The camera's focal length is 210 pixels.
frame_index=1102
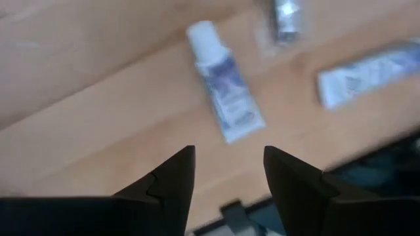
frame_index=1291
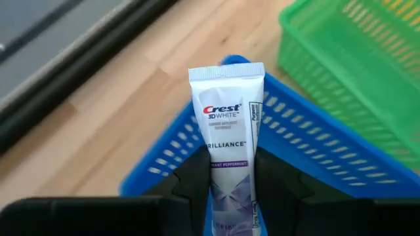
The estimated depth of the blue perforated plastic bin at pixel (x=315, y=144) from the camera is 15.6 centimetres.
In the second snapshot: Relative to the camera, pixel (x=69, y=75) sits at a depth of 17.4 centimetres.
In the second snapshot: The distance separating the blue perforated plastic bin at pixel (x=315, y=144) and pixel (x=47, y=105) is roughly 21.6 centimetres.
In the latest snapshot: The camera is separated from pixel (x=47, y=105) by 17.5 centimetres.
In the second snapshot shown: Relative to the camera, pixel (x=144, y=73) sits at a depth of 19.3 centimetres.
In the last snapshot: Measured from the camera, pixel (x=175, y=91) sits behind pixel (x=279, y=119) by 3.2 centimetres.
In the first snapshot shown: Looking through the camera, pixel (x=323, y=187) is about 6.3 centimetres away.
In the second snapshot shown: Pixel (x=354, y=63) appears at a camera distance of 19.9 centimetres.
